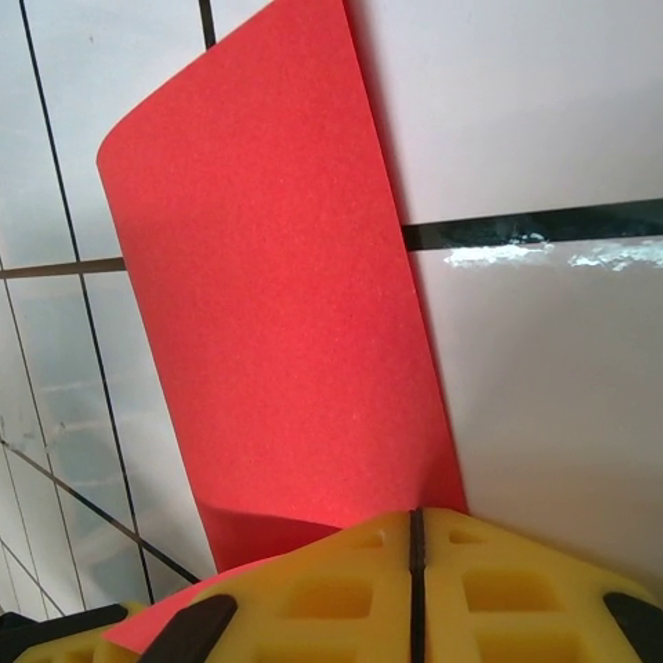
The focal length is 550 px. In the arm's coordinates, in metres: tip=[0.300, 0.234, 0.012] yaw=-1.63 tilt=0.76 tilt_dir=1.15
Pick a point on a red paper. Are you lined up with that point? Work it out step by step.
Red paper: pixel (243, 176)
Where the gripper would land if lowered vertically: (427, 533)
Error right in the picture ≈ -0.042 m
Error up in the picture ≈ 0.062 m
Picture right, in the arm's axes = (cos(yaw), sin(yaw)) = (cos(-1.63), sin(-1.63)) = (-0.059, -0.998)
Picture up, in the arm's axes = (-sin(yaw), cos(yaw)) = (0.998, -0.059)
Move = error right × picture right + error up × picture up = -0.042 × (-0.059, -0.998) + 0.062 × (0.998, -0.059) = (0.064, 0.038) m
Goal = tip + move = (0.300, 0.234) + (0.064, 0.038) = (0.364, 0.272) m
Distance to move = √(0.064² + 0.038²) = 0.074 m
Lined up (within 0.02 m)? 0.074 ≥ 0.02, so no
